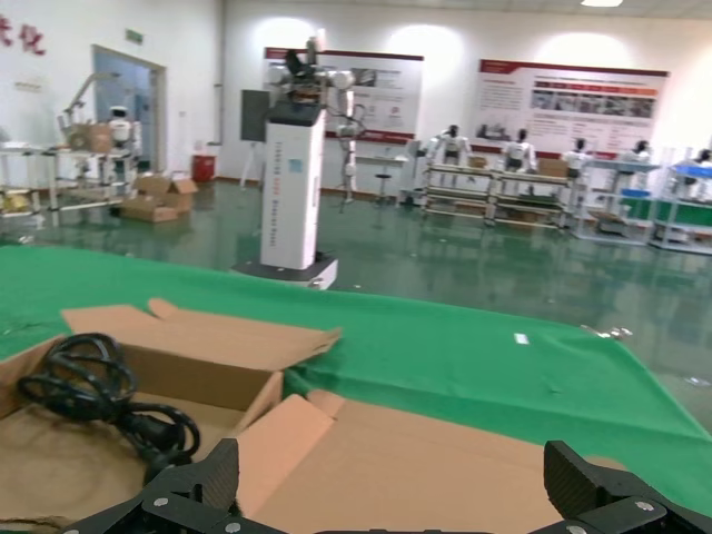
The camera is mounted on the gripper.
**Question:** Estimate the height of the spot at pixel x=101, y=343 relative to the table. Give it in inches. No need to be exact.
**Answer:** 2

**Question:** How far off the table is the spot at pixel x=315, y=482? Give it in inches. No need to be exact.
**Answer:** 1

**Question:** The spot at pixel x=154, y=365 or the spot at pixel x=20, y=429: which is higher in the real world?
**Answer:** spot at pixel x=154, y=365

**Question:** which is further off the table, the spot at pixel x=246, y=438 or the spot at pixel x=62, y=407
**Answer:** spot at pixel x=246, y=438

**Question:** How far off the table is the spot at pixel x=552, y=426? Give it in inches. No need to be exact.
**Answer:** 0

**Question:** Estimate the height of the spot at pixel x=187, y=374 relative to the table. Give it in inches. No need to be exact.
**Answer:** 1

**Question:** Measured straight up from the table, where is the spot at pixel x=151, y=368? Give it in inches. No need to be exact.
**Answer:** 1

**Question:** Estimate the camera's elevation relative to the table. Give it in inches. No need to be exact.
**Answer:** 11

